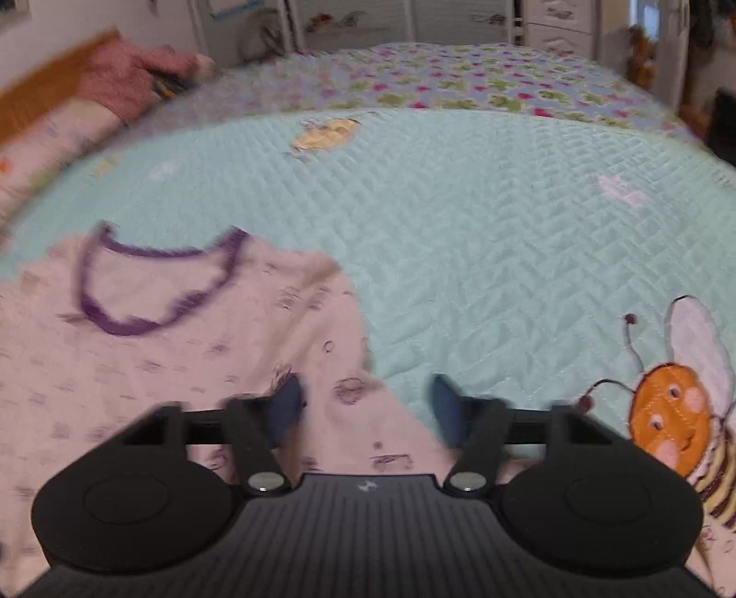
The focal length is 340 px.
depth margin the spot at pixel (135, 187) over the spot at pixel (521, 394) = 27.1 cm.
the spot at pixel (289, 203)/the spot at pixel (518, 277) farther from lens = The spot at pixel (289, 203).
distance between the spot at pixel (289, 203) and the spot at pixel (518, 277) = 19.8 cm.
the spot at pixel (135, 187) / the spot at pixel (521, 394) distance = 55.4 cm.
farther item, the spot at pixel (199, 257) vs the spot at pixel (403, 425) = The spot at pixel (199, 257).
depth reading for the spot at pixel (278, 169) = 33.7 cm.
